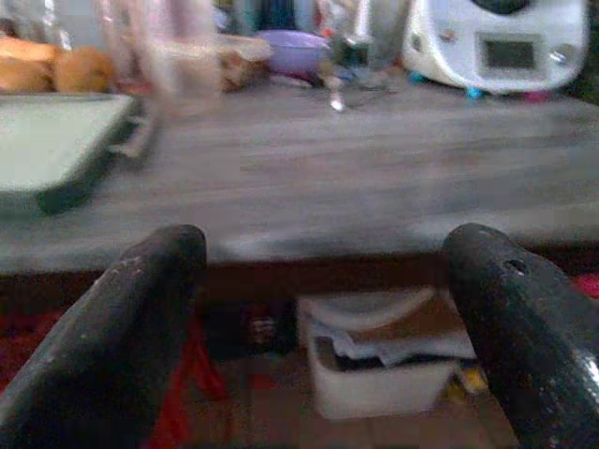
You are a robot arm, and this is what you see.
1. Okay, how far behind the spot at pixel 107,155 does the white kitchen machine at 505,48 sit? Give it in centimetres.
About 27.1 centimeters.
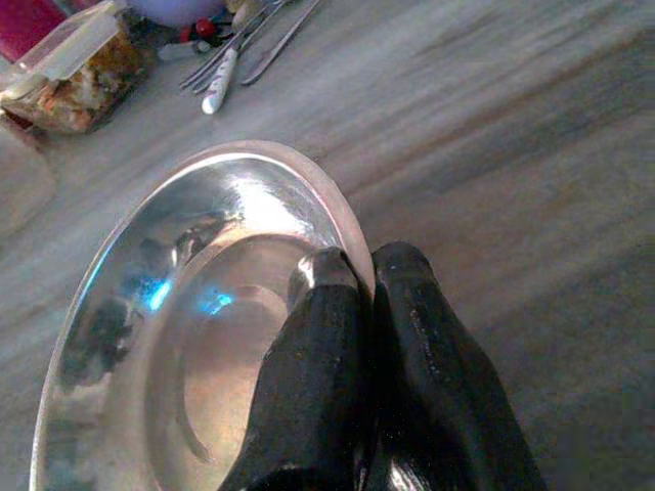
2. Okay, how far behind the spot at pixel 508,320 does the shallow round steel plate at 195,339 sit? Give it in centimetres.
About 5.4 centimeters.
